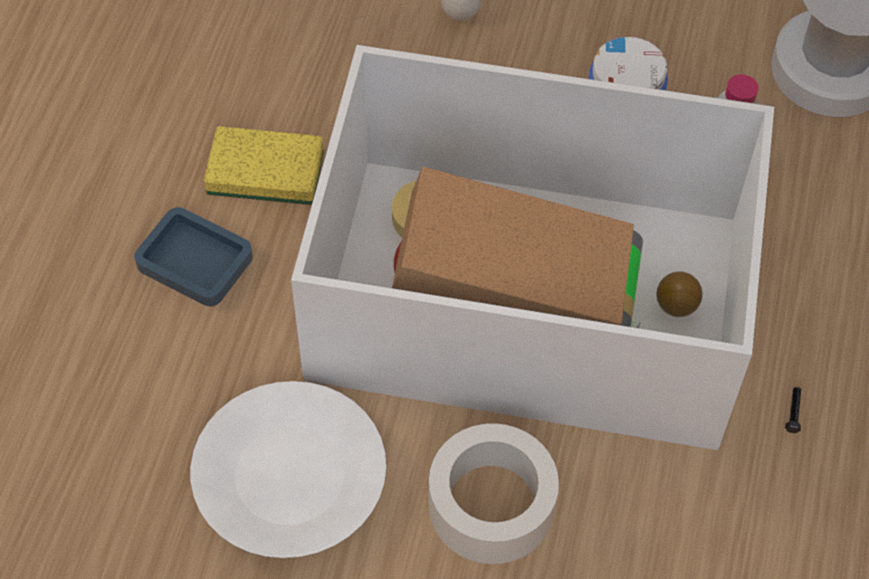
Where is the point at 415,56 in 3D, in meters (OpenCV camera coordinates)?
(-0.017, -0.212, 1.445)

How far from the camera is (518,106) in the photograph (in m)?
1.471

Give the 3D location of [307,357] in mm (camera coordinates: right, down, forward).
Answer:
(-113, 61, 1421)

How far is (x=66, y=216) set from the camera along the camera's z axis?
1.554 m

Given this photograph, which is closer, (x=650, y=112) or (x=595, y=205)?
(x=650, y=112)

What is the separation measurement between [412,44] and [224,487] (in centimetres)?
54.1

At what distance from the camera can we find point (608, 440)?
1428 mm

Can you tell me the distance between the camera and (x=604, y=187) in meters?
1.551

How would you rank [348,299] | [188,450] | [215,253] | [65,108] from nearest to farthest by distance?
[348,299], [188,450], [215,253], [65,108]

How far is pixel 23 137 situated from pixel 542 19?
0.555m

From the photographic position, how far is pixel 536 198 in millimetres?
1384

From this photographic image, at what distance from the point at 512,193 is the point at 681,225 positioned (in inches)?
9.57

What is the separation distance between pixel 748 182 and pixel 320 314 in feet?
1.379

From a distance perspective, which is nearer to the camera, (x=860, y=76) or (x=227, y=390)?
(x=227, y=390)

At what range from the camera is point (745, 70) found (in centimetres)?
166.2

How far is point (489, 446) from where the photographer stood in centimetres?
138.1

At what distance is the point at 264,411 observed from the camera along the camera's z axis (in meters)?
1.428
